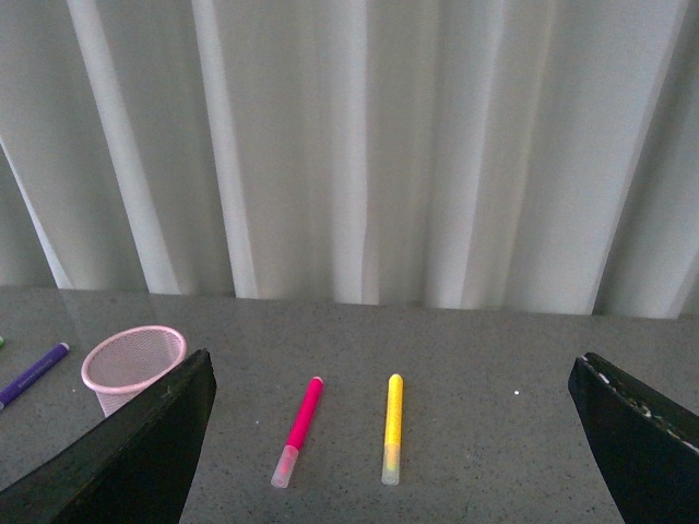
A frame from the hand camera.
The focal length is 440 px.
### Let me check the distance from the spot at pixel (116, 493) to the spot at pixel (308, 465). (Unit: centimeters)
roughly 37.5 cm

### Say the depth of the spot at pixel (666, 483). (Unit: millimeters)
roughly 72 mm

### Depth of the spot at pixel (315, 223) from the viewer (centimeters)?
roughly 65.6 cm

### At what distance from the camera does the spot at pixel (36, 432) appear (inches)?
roughly 17.7 in

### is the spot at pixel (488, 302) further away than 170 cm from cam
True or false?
false

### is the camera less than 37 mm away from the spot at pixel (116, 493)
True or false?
false

